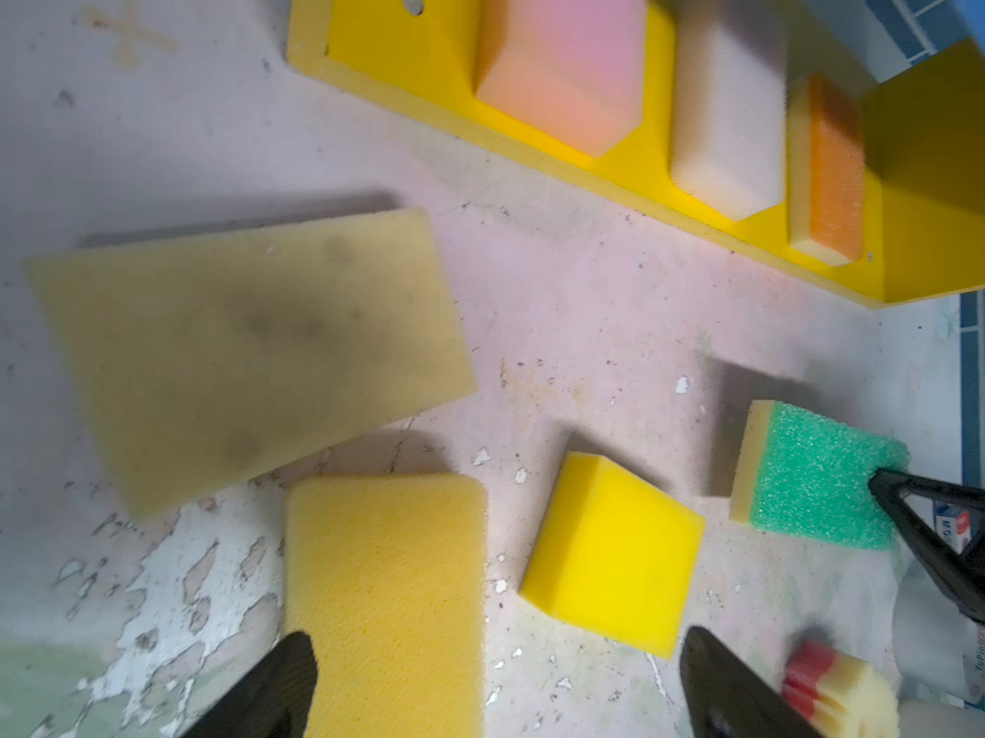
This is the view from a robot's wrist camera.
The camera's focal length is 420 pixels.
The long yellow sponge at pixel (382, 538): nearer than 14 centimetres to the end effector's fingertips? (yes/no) Yes.
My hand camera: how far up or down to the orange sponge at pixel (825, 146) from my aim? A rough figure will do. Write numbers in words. Eleven centimetres up.
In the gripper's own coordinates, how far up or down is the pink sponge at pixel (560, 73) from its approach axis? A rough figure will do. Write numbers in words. Twelve centimetres up.
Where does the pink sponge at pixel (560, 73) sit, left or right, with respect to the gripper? Right.
